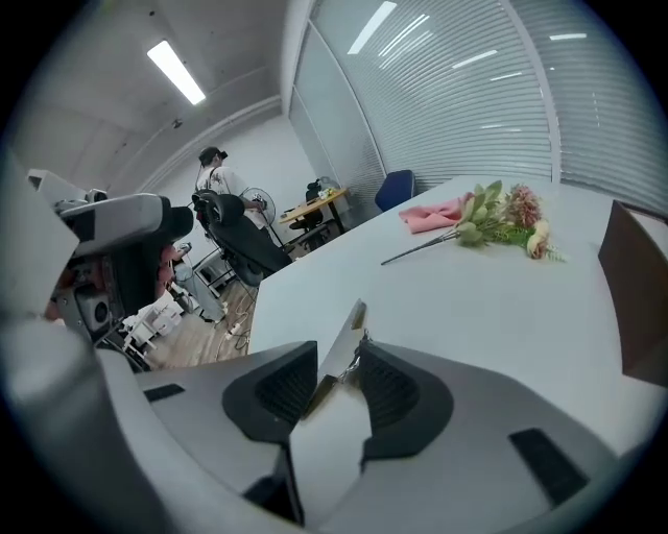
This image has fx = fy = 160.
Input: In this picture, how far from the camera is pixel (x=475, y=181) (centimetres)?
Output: 46.9 cm.
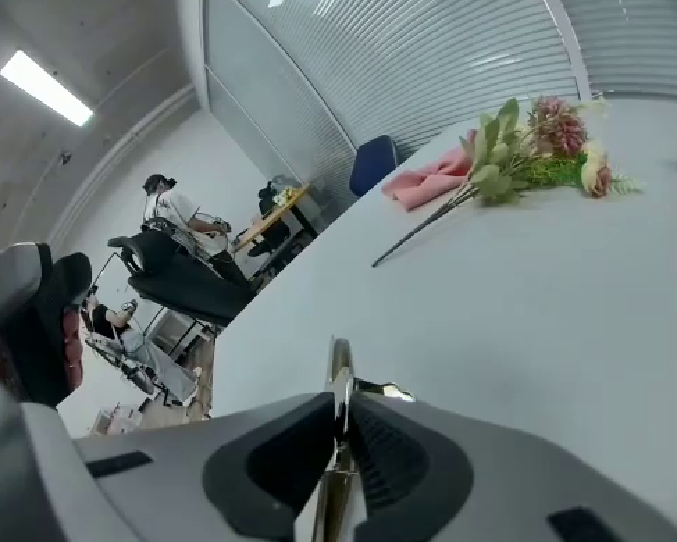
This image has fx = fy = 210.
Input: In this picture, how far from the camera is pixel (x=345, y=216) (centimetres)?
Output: 49.0 cm.
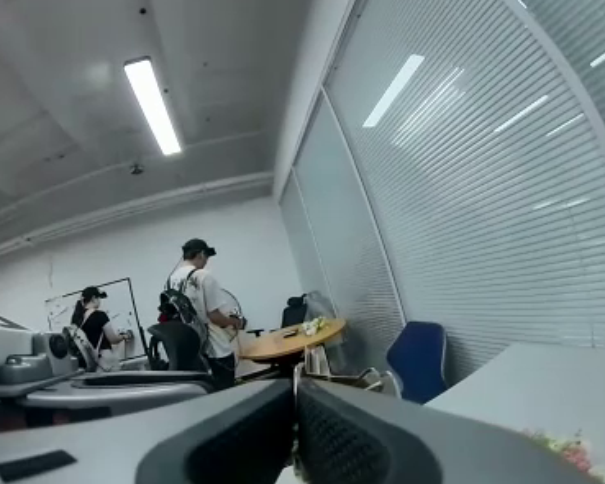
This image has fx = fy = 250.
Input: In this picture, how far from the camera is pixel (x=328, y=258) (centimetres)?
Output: 225.4 cm.
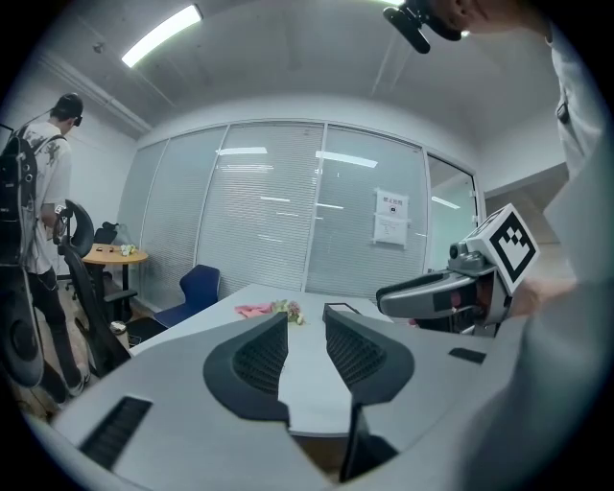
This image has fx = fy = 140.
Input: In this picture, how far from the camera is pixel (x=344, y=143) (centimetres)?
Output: 125.5 cm.
